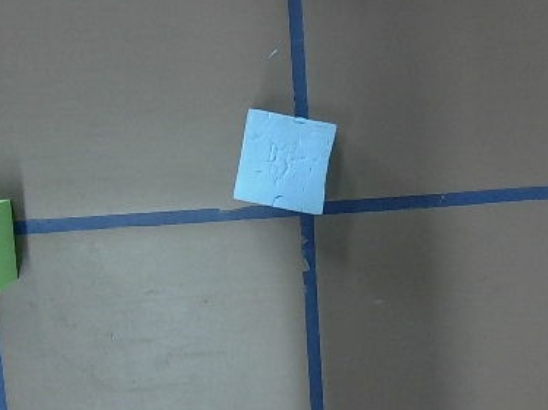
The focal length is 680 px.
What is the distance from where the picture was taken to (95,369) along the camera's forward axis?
0.512 meters

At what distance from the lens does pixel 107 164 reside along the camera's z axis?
49.6cm

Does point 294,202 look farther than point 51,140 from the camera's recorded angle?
No

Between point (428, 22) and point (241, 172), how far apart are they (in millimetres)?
178

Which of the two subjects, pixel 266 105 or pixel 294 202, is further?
pixel 266 105

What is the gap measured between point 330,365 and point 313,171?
0.537ft

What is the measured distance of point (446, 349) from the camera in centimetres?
51.4

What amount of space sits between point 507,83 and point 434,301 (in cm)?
16.9

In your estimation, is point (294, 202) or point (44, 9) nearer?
point (294, 202)

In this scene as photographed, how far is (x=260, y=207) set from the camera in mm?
500

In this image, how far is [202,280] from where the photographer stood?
0.506m

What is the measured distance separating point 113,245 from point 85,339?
7.5 centimetres

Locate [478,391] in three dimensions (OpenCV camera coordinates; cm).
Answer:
(15.7, 14.4, 51.7)

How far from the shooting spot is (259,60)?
1.606 ft

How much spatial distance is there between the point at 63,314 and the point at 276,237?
0.558 feet

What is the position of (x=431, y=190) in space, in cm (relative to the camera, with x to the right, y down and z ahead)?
(11.7, -1.1, 50.1)

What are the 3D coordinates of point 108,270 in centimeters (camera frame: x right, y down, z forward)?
(-12.3, 4.9, 50.4)

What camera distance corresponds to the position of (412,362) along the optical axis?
51.4cm

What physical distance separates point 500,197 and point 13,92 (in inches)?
14.29

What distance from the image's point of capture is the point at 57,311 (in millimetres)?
507

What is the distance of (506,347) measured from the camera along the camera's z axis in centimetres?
51.4
